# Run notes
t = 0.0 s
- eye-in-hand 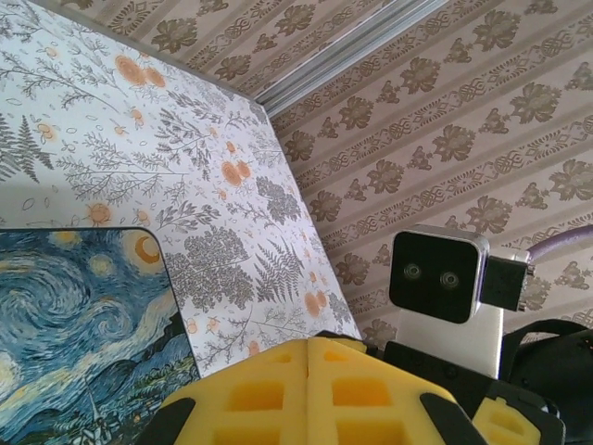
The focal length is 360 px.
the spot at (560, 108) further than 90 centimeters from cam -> no
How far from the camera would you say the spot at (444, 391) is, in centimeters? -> about 6.5 centimeters
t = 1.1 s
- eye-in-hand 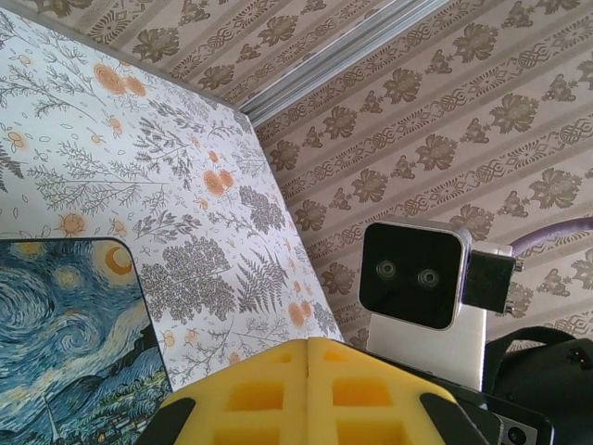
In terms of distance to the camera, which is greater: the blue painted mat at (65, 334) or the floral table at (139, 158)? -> the floral table
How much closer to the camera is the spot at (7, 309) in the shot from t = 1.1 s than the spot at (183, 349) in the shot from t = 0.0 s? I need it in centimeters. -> 6.5 centimeters
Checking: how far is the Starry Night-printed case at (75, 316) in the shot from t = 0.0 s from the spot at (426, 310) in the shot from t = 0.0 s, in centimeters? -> about 18.1 centimeters
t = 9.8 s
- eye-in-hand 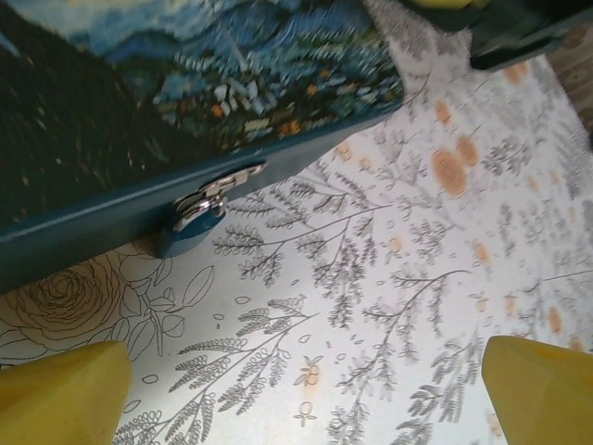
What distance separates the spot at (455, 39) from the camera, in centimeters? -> about 35.1 centimeters
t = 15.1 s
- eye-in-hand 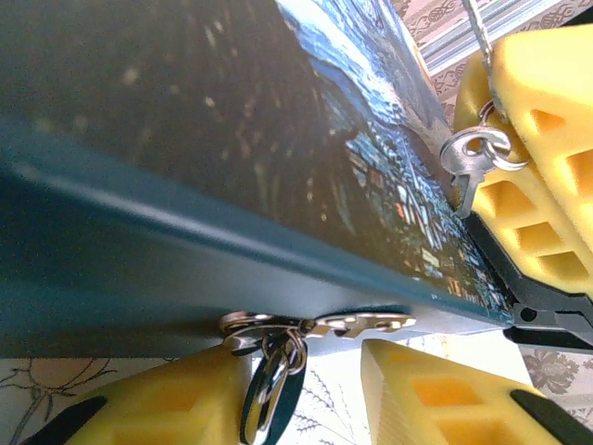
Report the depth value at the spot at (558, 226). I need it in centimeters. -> about 8.3 centimeters
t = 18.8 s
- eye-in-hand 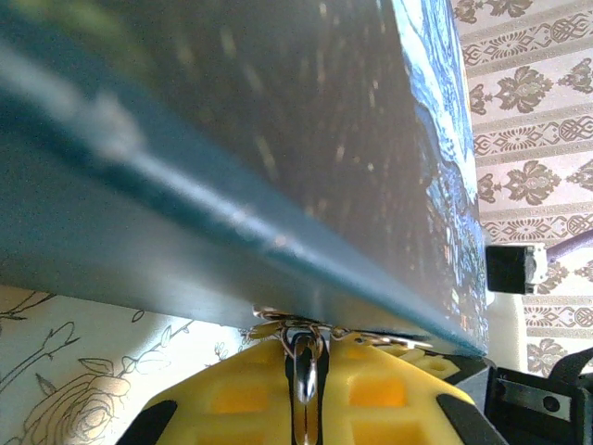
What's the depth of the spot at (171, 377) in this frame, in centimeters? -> about 10.6 centimeters
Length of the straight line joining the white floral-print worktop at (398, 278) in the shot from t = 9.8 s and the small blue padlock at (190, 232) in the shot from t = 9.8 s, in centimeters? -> about 13.7 centimeters
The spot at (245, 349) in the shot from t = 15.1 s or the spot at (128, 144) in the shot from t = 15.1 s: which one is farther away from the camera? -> the spot at (245, 349) in the shot from t = 15.1 s
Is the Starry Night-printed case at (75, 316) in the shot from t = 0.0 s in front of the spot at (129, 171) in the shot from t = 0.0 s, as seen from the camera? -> yes
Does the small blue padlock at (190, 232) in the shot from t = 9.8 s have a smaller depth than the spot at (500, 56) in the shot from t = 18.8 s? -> yes
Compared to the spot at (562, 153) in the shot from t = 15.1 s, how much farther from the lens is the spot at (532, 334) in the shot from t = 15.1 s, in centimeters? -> about 6.0 centimeters
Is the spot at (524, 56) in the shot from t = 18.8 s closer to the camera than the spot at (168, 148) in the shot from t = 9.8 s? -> no
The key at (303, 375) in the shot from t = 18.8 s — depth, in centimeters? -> about 7.2 centimeters
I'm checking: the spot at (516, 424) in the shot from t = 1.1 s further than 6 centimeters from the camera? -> yes
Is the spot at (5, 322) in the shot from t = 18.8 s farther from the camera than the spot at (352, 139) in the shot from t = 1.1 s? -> no
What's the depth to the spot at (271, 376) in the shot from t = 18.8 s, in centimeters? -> about 7.1 centimeters
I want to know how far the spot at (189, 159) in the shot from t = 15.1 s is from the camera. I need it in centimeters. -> about 3.5 centimeters
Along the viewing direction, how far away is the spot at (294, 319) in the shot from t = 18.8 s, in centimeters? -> about 7.9 centimeters
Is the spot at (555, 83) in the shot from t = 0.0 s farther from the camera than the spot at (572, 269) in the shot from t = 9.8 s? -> yes
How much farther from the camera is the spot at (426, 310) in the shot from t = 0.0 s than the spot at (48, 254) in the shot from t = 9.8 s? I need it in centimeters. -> 6.8 centimeters
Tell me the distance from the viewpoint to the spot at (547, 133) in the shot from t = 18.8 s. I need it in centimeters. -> about 53.2 centimeters
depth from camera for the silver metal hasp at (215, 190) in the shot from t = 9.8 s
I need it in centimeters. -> about 10.6 centimeters
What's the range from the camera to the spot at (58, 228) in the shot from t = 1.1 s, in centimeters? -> about 29.5 centimeters
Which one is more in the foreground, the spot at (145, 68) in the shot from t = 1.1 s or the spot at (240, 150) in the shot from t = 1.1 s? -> the spot at (145, 68) in the shot from t = 1.1 s
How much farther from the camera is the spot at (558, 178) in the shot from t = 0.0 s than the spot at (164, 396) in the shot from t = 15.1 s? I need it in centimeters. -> 51.0 centimeters
